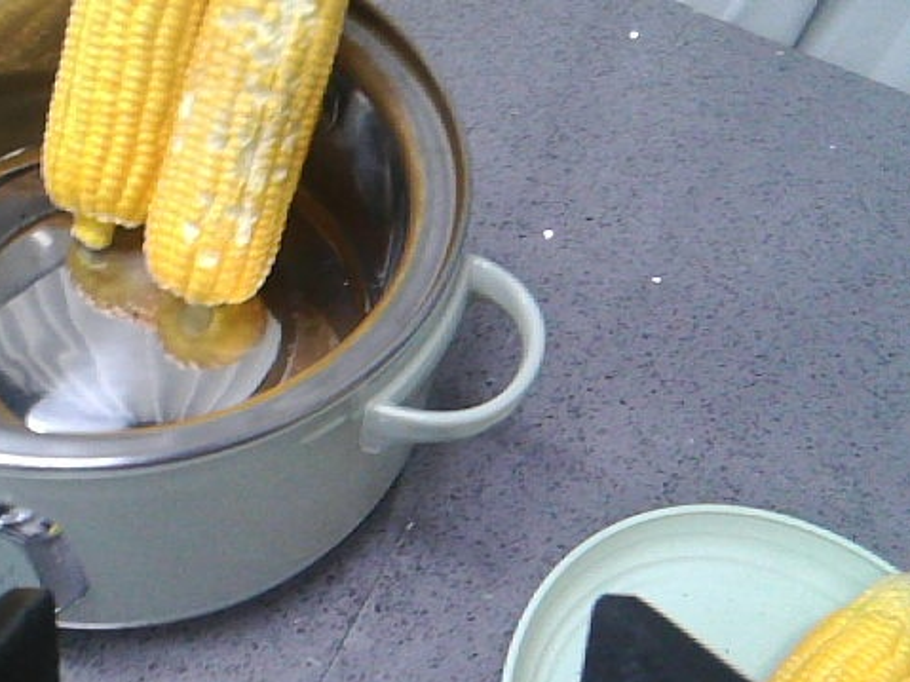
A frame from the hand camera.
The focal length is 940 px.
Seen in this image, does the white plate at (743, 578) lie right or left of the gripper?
right
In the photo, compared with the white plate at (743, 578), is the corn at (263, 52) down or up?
up
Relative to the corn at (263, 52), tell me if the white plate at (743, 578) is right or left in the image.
right
